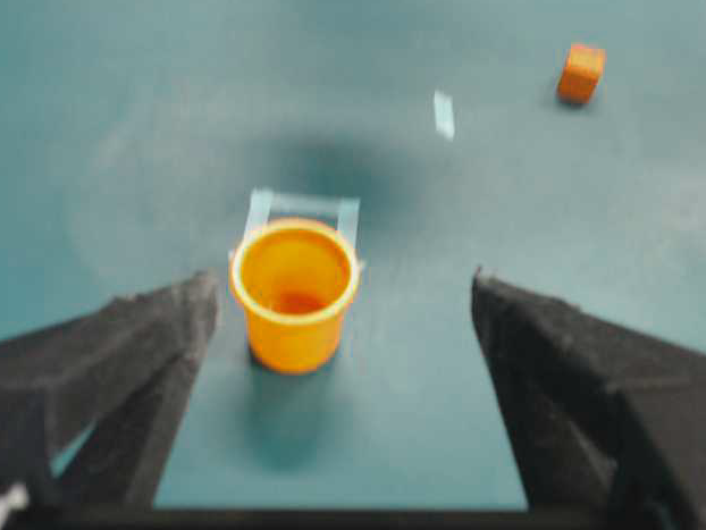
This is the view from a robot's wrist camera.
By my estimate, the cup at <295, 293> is 15 in from the camera.
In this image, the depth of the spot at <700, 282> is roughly 17 in.
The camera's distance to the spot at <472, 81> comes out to 21 in.
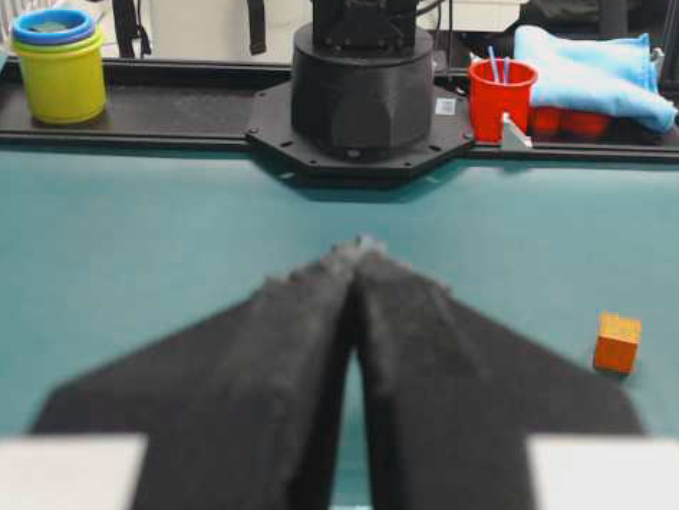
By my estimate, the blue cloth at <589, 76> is 34 in from the camera.
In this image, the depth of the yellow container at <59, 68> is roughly 33 in.
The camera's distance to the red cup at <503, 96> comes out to 32 in.
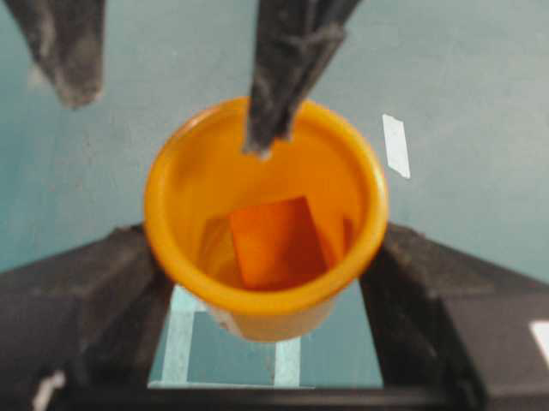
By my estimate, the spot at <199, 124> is 5 in from the camera.
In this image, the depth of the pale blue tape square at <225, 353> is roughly 10 in.
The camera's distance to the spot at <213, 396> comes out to 3 in.
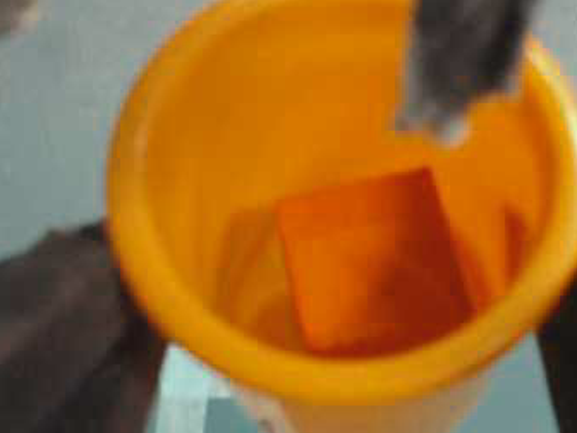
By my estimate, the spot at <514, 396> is 10 in from the camera.
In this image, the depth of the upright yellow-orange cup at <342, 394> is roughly 4 in.
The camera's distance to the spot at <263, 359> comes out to 4 in.
